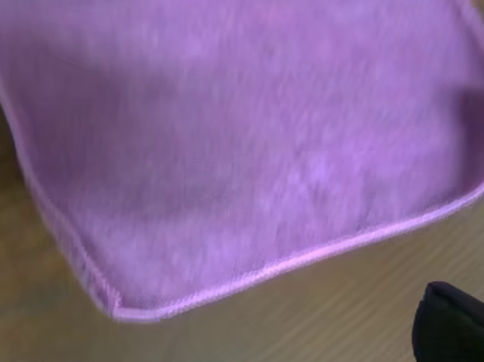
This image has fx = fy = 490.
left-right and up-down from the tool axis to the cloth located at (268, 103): right by 4.5 cm, then down by 3.3 cm
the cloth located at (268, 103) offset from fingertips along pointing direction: 18.4 cm
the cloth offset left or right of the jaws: right by 4.5 cm
